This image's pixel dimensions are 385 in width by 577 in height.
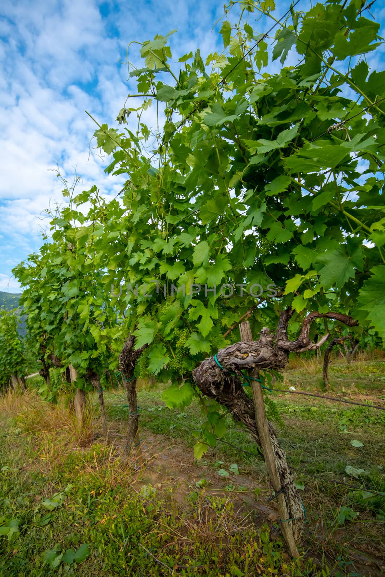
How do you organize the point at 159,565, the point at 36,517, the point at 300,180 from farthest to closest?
the point at 36,517 > the point at 159,565 > the point at 300,180

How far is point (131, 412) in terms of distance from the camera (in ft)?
10.2

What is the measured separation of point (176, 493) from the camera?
2.48 m

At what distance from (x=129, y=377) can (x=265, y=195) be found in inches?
94.9

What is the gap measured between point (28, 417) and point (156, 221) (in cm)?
380

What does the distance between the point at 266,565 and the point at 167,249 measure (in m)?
1.95

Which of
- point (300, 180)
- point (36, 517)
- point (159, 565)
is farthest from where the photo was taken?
point (36, 517)

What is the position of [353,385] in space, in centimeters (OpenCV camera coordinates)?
(342, 206, 614)

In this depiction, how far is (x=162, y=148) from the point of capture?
2047 mm

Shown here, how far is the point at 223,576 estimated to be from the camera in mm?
1632

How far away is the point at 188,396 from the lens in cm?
180

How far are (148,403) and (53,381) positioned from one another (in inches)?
76.1

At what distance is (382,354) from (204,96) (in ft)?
37.0

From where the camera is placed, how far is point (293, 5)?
1.19 meters

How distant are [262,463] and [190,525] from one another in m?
1.22

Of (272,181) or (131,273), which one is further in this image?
(131,273)

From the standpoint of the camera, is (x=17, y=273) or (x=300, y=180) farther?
(x=17, y=273)

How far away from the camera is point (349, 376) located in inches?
290

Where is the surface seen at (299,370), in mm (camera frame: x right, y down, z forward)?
(3290, 2540, 8883)

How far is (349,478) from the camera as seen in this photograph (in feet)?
8.70

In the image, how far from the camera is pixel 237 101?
1.32m

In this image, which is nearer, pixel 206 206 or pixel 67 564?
pixel 206 206

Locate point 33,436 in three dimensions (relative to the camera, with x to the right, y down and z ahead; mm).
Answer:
(-2096, 1942, 3789)
